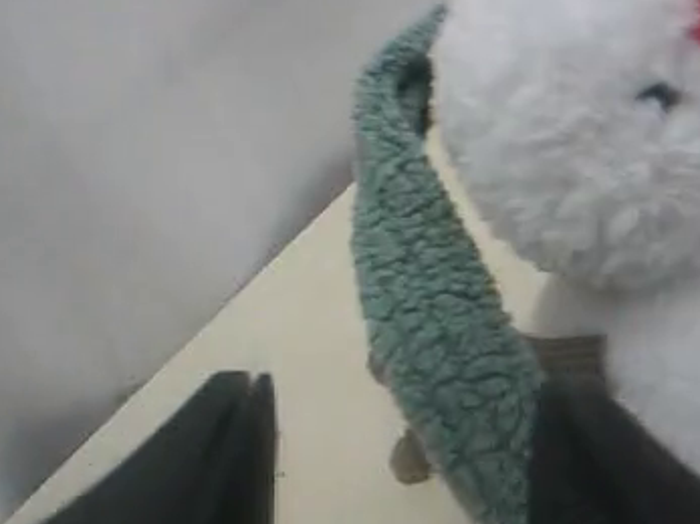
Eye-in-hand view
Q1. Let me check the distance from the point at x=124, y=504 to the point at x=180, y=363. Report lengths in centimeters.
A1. 43.6

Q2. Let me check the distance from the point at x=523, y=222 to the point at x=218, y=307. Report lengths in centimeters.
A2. 32.6

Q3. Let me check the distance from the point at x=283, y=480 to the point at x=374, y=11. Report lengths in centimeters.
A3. 27.1

